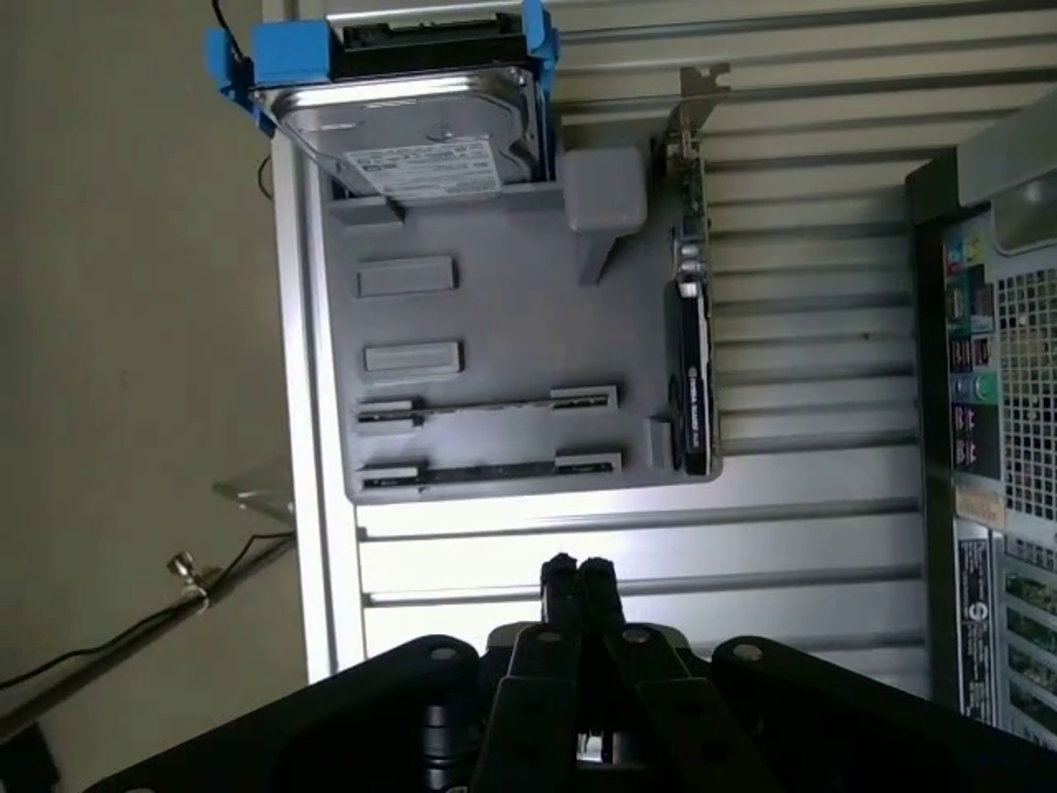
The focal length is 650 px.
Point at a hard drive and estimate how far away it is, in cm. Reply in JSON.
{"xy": [415, 157], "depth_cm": 28.1}
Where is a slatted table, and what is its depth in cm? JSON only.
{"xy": [661, 544], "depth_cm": 37.8}
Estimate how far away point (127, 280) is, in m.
1.253
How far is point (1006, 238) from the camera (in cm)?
29.8
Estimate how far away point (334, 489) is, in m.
0.386
